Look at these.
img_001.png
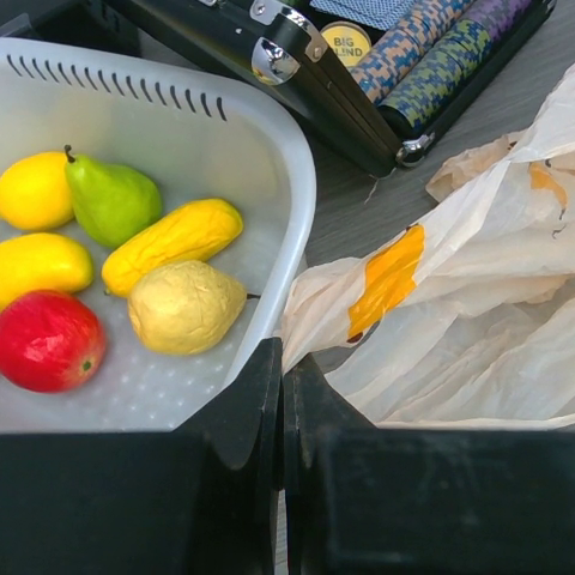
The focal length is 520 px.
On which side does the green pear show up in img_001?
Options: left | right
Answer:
left
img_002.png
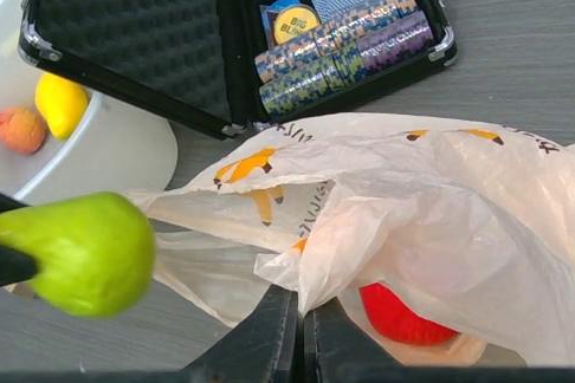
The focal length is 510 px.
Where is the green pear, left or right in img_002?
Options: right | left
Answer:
left
